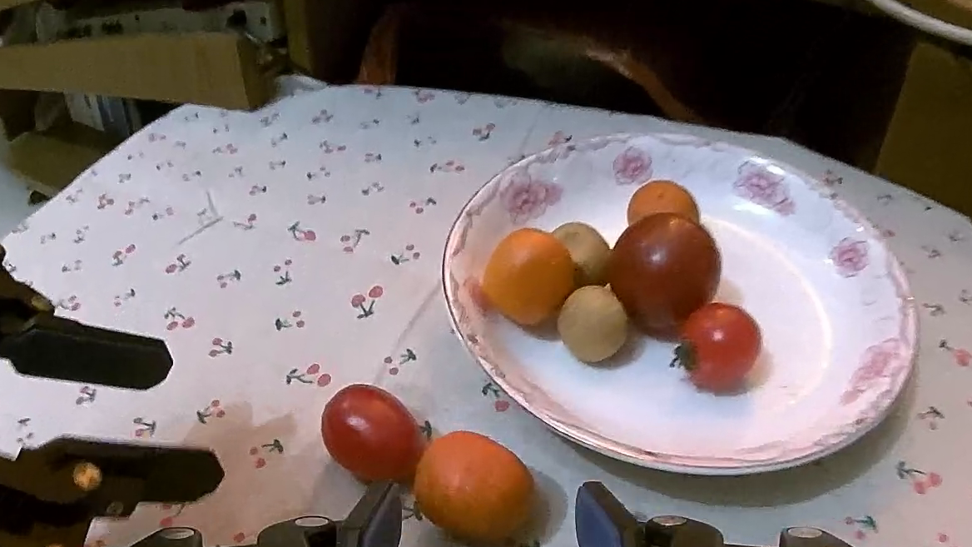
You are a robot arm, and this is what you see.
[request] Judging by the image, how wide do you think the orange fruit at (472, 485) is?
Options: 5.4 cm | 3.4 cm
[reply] 3.4 cm
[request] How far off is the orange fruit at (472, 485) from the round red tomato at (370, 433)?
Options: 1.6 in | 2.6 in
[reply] 1.6 in
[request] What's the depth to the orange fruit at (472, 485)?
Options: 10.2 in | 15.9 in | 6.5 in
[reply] 6.5 in
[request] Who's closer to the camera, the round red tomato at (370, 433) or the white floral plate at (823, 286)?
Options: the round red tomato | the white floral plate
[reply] the round red tomato
